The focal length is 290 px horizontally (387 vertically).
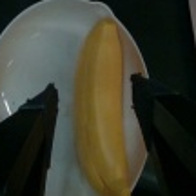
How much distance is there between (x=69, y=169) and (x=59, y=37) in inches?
2.95

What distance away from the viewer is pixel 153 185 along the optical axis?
234 millimetres

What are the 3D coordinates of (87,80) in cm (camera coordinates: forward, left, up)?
(20.0, 0.7, 0.9)

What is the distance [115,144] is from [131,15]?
94 mm

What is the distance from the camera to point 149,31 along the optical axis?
0.817 feet

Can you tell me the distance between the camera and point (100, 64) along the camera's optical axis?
200 millimetres

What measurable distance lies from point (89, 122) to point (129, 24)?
85mm

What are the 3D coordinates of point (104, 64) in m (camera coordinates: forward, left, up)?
(0.200, -0.004, 0.018)

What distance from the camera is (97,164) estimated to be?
196 mm

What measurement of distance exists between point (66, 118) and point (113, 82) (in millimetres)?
46

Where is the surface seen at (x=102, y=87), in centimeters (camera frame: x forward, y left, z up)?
(20.0, -0.3, 0.6)

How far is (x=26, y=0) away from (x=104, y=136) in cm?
10.8

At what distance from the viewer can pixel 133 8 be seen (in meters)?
0.249

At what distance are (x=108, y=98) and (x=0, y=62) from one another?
0.078 m

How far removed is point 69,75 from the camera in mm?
222

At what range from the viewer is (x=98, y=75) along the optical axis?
200mm

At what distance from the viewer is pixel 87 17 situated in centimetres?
21.0

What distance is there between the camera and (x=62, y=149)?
219mm
